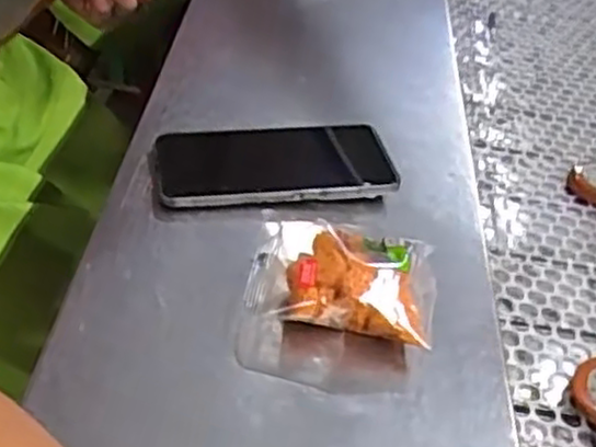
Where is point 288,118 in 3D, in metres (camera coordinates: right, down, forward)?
(-0.007, -0.078, 0.585)

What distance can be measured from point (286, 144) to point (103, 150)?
0.362m

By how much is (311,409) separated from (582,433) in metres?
0.157

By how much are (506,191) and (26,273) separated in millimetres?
407

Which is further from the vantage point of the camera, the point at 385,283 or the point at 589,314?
the point at 589,314

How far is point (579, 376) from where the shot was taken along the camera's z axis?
0.463 meters

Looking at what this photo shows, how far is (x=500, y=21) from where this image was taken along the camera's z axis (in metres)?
0.843

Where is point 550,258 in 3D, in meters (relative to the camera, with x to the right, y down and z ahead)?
(0.175, 0.024, 0.551)

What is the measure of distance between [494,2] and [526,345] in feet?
1.699

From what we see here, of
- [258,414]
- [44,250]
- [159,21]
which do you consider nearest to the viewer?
[258,414]

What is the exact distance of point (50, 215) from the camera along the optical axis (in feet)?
2.344

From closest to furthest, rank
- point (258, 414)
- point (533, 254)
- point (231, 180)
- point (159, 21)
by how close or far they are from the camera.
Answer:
point (258, 414), point (231, 180), point (533, 254), point (159, 21)

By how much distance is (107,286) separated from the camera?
17.30 inches

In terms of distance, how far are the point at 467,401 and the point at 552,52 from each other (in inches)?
19.66

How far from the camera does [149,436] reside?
369 millimetres

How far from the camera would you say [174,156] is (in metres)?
0.526

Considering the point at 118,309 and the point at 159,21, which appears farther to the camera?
the point at 159,21

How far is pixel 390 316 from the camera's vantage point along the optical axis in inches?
16.51

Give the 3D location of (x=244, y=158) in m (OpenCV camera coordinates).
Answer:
(-0.036, -0.044, 0.531)

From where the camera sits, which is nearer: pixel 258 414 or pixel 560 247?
pixel 258 414

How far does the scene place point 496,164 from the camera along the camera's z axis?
63.4 cm

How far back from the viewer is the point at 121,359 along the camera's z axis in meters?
0.399

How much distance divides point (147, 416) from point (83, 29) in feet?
2.860
